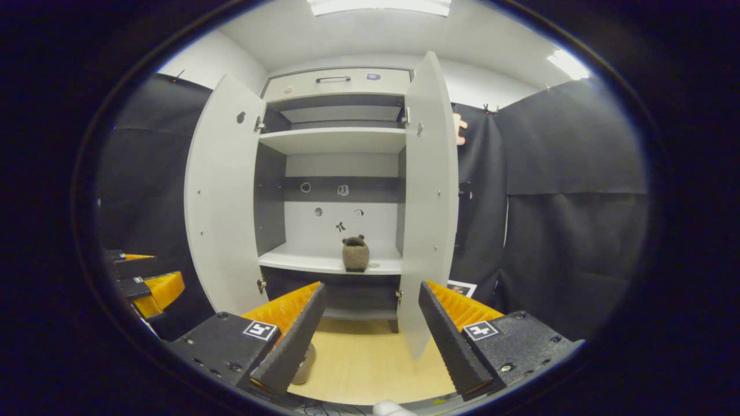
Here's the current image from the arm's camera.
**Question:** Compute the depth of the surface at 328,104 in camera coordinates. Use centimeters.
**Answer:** Roughly 54.1 centimeters.

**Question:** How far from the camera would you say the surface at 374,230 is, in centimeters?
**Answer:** Roughly 79.2 centimeters.

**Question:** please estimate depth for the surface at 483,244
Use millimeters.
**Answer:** Roughly 1013 millimeters.

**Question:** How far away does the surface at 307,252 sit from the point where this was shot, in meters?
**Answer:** Roughly 0.640 meters.

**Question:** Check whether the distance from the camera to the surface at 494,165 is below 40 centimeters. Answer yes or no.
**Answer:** No.

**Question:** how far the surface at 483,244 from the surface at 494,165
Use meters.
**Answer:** Roughly 0.589 meters.

